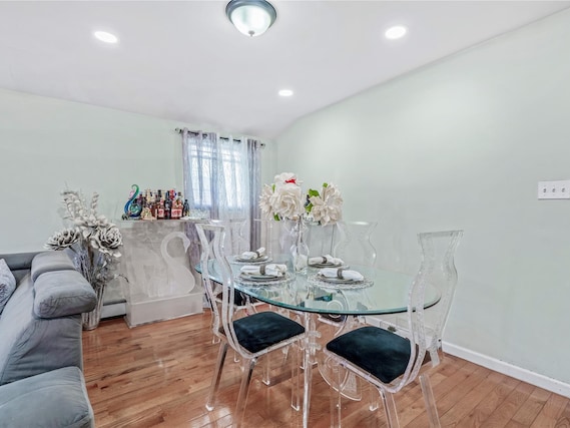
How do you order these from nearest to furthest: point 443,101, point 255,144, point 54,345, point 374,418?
point 54,345
point 374,418
point 443,101
point 255,144

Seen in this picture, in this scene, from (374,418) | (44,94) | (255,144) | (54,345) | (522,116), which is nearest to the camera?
(54,345)

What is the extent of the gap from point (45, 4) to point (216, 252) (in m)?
1.85

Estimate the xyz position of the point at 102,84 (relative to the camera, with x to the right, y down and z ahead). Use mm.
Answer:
(-1640, -1167, 2816)

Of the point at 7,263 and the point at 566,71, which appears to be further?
the point at 7,263

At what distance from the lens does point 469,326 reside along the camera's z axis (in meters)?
2.22

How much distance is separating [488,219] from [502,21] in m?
1.29

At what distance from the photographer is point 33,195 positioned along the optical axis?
286cm

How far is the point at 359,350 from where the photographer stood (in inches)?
54.9

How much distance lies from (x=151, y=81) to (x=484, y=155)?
2.83 m

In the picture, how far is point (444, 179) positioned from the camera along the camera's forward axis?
2.37 meters

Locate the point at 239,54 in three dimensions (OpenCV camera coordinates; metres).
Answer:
(-0.35, -1.24, 2.38)

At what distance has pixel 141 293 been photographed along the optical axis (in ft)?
10.5

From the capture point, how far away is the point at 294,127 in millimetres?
3924

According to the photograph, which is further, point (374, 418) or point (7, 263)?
point (7, 263)

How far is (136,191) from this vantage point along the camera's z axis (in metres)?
3.21

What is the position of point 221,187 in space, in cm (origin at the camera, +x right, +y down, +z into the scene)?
(-76, -32, 375)

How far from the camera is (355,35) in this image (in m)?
2.11

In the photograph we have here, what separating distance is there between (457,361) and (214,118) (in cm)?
333

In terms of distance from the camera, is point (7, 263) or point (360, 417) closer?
point (360, 417)

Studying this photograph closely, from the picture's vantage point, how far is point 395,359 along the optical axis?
132 centimetres

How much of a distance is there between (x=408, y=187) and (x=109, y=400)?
2595mm

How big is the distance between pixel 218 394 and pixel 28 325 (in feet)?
3.58
